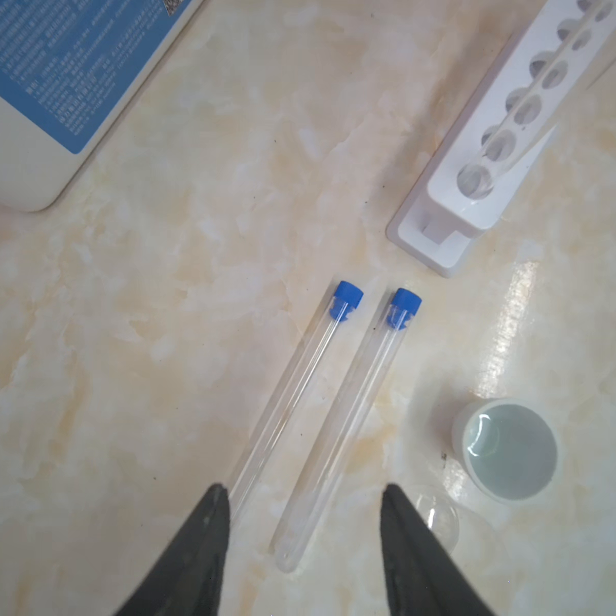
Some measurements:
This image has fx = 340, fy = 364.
Moving the small white cup over to the blue cap at 347,291 requires a horizontal shift in the frame to the left.
Vertical direction in the photo, the blue cap at 347,291 to the small white cup: down.
